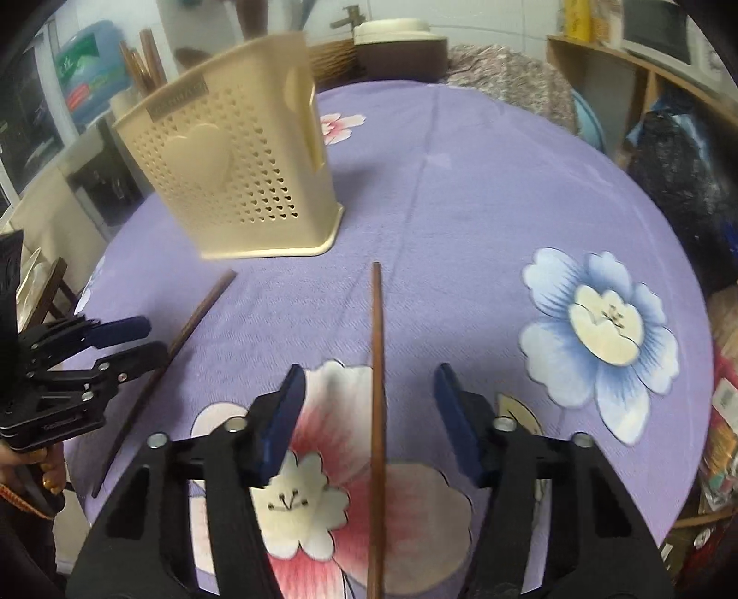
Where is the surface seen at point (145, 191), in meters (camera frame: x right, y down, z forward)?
(-0.776, -0.365, 0.701)

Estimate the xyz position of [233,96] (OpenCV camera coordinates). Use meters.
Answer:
(-0.071, -0.104, 0.107)

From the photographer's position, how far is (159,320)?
196 millimetres

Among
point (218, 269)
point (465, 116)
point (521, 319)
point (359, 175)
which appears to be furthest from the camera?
point (465, 116)

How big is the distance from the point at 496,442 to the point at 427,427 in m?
0.063

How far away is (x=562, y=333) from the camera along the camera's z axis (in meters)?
0.142

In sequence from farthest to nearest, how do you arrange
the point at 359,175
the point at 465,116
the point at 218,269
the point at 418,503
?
the point at 465,116 → the point at 359,175 → the point at 218,269 → the point at 418,503

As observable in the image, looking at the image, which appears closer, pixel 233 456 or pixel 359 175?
pixel 233 456

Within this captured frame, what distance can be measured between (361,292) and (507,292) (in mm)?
93

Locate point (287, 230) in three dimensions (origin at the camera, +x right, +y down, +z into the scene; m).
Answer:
(-0.059, -0.048, 0.193)

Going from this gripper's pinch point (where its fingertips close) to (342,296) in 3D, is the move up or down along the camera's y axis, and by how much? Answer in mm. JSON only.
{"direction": "up", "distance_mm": 37}

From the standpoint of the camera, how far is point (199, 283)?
213 mm

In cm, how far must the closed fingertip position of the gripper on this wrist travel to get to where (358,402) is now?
2.2

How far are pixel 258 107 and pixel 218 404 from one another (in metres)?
0.171

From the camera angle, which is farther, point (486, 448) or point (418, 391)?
point (418, 391)

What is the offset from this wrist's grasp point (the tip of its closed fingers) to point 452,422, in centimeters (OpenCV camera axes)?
(2.7, 0.7, -4.1)

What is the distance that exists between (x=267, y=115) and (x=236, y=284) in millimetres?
131

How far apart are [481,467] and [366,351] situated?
0.101 m

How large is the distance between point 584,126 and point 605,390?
93.0 cm

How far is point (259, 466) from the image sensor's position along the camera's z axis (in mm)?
63

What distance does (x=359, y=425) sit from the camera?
13.3cm

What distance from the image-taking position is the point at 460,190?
9.08 inches

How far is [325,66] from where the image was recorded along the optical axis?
1.925 feet

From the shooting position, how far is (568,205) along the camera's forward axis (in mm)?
203

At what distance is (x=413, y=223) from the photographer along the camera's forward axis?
0.700 feet

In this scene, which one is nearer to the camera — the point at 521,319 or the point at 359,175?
the point at 521,319

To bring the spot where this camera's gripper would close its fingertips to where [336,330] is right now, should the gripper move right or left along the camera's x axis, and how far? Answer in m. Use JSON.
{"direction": "left", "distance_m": 0.021}
